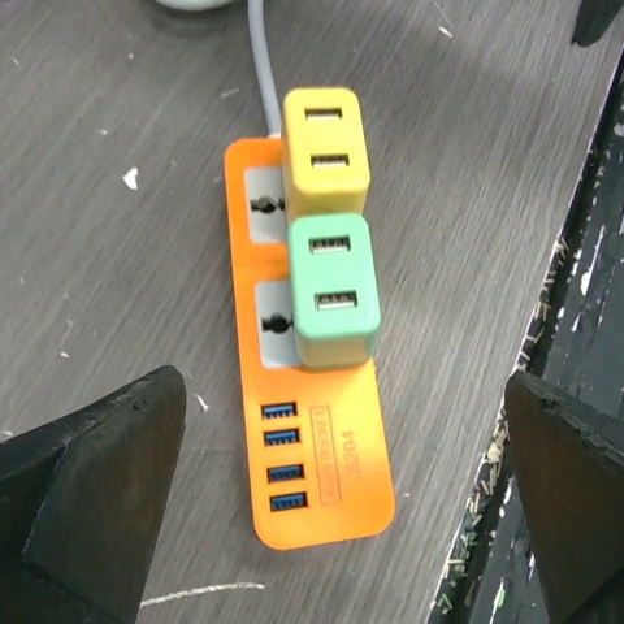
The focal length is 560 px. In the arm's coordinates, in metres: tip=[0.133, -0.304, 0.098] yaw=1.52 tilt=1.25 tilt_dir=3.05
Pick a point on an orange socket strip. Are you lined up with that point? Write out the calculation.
Orange socket strip: at (328, 506)
Going straight down, the gripper lands at: (324, 421)
Offset right in the image ≈ 0.001 m
Offset up in the image ≈ -0.028 m
Image right, in the arm's axes = (cos(yaw), sin(yaw)) = (cos(1.52), sin(1.52)) = (0.051, 0.999)
Image up, in the arm's axes = (-sin(yaw), cos(yaw)) = (-0.999, 0.051)
Move = offset right * image right + offset up * image up = 0.001 * (0.051, 0.999) + (-0.028) * (-0.999, 0.051) = (0.028, 0.000) m
New position = tip + move = (0.133, -0.304) + (0.028, 0.000) = (0.161, -0.304) m
Distance to move = sqrt(0.028^2 + 0.000^2) = 0.028 m
Lined up (within 0.02 m)? 0.028 >= 0.02, so no
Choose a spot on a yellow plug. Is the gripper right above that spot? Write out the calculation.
Yellow plug: at (324, 155)
Going straight down, the gripper lands at: (324, 421)
Offset right in the image ≈ -0.007 m
Offset up in the image ≈ 0.076 m
Image right, in the arm's axes = (cos(yaw), sin(yaw)) = (cos(1.52), sin(1.52)) = (0.051, 0.999)
Image up, in the arm's axes = (-sin(yaw), cos(yaw)) = (-0.999, 0.051)
Move = offset right * image right + offset up * image up = -0.007 * (0.051, 0.999) + 0.076 * (-0.999, 0.051) = (-0.076, -0.003) m
New position = tip + move = (0.133, -0.304) + (-0.076, -0.003) = (0.057, -0.307) m
Distance to move = sqrt((-0.076)^2 + (-0.003)^2) = 0.076 m
Lined up (within 0.02 m)? 0.076 >= 0.02, so no
